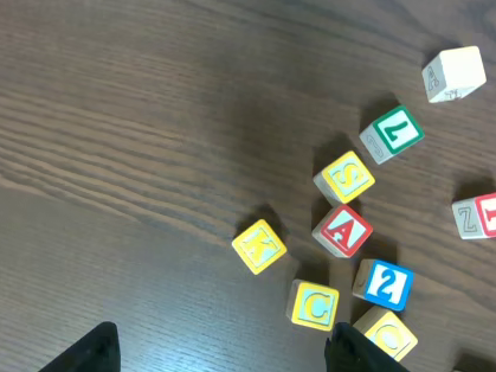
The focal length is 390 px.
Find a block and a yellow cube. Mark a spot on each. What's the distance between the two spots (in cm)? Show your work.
Block: pixel (455, 77), depth ~ 29.0 cm
Yellow cube: pixel (313, 299), depth ~ 27.5 cm
Offset in the image plane ~ 19.9 cm
Depth offset = 29.0 - 27.5 = 1.5 cm
Straight-line distance = sqrt(offset in the image plane**2 + depth offset**2) = sqrt(19.9**2 + 1.5**2) = 20.0 cm
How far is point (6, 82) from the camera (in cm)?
33.4
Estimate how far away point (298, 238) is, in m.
0.310
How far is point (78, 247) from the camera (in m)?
0.315
